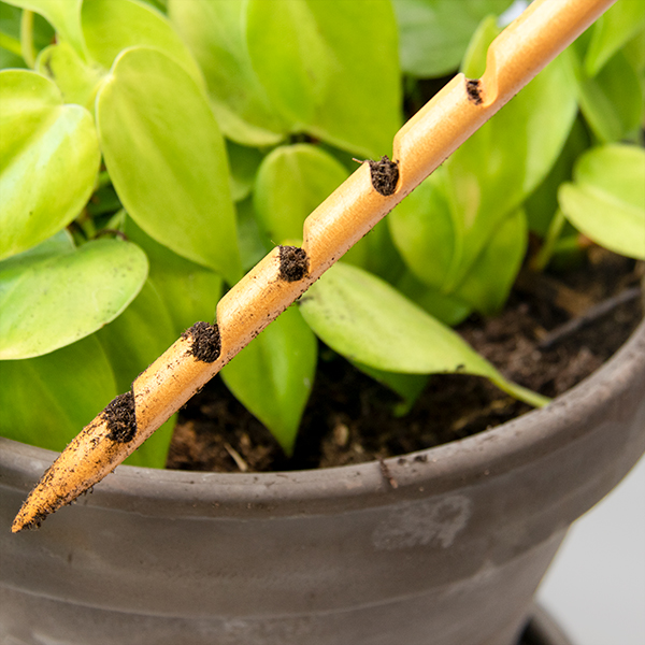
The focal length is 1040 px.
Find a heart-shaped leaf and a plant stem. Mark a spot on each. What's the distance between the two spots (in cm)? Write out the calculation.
Heart-shaped leaf: pixel (486, 186), depth ≈ 36.7 cm
Plant stem: pixel (27, 38), depth ≈ 34.8 cm
Gap across the image ≈ 16.4 cm
Depth gap = 36.7 − 34.8 = 1.9 cm
Straight-line distance = √(gap across the image² + depth gap²) = √(16.4² + 1.9²) = 16.5 cm
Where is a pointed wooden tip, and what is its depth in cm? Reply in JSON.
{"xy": [73, 472], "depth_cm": 26.6}
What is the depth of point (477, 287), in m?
0.402
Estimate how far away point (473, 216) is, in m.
0.368
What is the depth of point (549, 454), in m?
0.313
